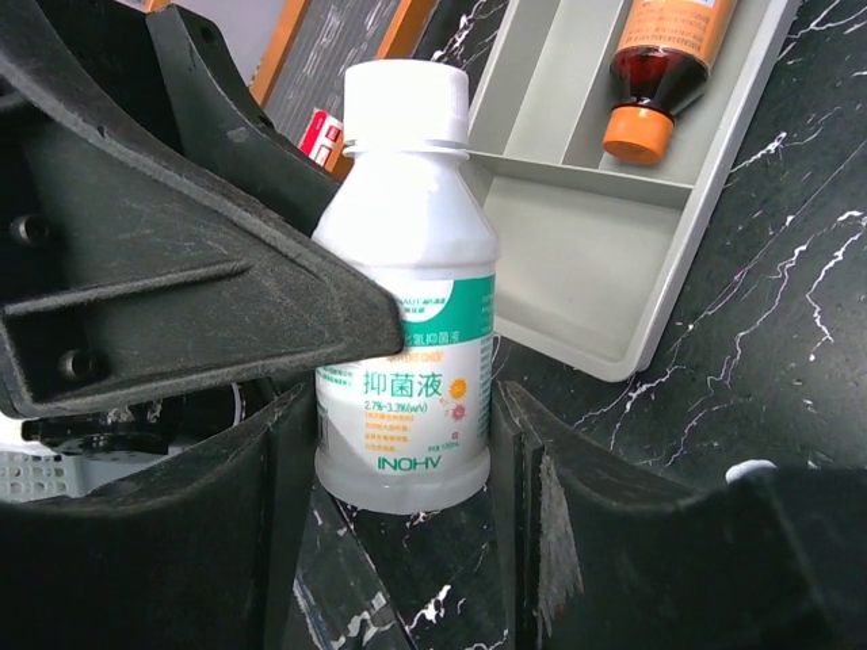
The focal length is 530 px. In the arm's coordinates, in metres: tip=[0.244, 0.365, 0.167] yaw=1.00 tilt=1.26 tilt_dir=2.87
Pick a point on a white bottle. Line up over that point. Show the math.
White bottle: at (404, 416)
Where the gripper would land: (405, 389)
Offset right in the picture ≈ 0.021 m
Offset up in the picture ≈ -0.010 m
Picture right, in the arm's axes = (cos(yaw), sin(yaw)) = (cos(1.00), sin(1.00)) = (0.540, 0.841)
Picture up, in the arm's axes = (-sin(yaw), cos(yaw)) = (-0.841, 0.540)
Move = offset right × picture right + offset up × picture up = 0.021 × (0.540, 0.841) + (-0.010) × (-0.841, 0.540) = (0.020, 0.012) m
Target = tip + move = (0.244, 0.365) + (0.020, 0.012) = (0.264, 0.377) m
Distance to move = √(0.020² + 0.012²) = 0.023 m
Lined up to begin with (within 0.02 m)? 0.023 ≥ 0.02, so no
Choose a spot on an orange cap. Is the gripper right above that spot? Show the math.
Orange cap: at (637, 138)
Where the gripper would land: (405, 389)
Offset right in the picture ≈ 0.039 m
Offset up in the picture ≈ 0.121 m
Picture right, in the arm's axes = (cos(yaw), sin(yaw)) = (cos(1.00), sin(1.00)) = (0.540, 0.841)
Picture up, in the arm's axes = (-sin(yaw), cos(yaw)) = (-0.841, 0.540)
Move = offset right × picture right + offset up × picture up = 0.039 × (0.540, 0.841) + 0.121 × (-0.841, 0.540) = (-0.081, 0.098) m
Target = tip + move = (0.244, 0.365) + (-0.081, 0.098) = (0.163, 0.463) m
Distance to move = √((-0.081)² + 0.098²) = 0.127 m
Lined up (within 0.02 m)? 0.127 ≥ 0.02, so no
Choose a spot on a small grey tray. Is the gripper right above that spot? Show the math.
Small grey tray: at (600, 233)
Where the gripper would land: (405, 389)
Offset right in the picture ≈ 0.004 m
Offset up in the picture ≈ 0.098 m
Picture right, in the arm's axes = (cos(yaw), sin(yaw)) = (cos(1.00), sin(1.00)) = (0.540, 0.841)
Picture up, in the arm's axes = (-sin(yaw), cos(yaw)) = (-0.841, 0.540)
Move = offset right × picture right + offset up × picture up = 0.004 × (0.540, 0.841) + 0.098 × (-0.841, 0.540) = (-0.080, 0.056) m
Target = tip + move = (0.244, 0.365) + (-0.080, 0.056) = (0.164, 0.421) m
Distance to move = √((-0.080)² + 0.056²) = 0.098 m
Lined up (within 0.02 m)? 0.098 ≥ 0.02, so no
